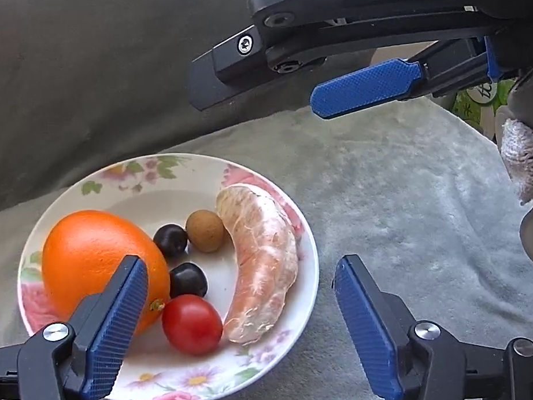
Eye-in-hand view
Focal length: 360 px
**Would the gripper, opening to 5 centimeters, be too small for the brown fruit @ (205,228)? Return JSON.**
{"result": false}

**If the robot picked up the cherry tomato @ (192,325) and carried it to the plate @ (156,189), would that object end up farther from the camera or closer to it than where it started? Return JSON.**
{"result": "farther"}

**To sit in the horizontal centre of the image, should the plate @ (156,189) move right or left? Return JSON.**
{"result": "right"}

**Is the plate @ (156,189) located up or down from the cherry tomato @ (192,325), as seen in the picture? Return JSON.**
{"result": "up"}

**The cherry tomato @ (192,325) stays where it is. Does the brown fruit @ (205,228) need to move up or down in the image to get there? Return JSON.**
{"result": "down"}

